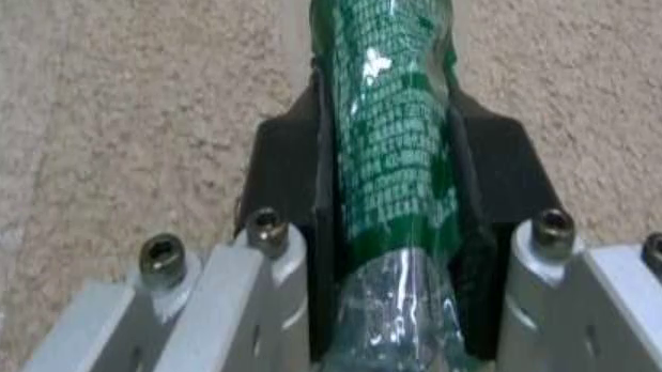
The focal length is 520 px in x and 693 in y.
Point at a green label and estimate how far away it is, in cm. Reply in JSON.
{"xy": [382, 3], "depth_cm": 11.5}
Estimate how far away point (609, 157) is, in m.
0.203
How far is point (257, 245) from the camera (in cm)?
8.1
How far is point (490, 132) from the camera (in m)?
0.103
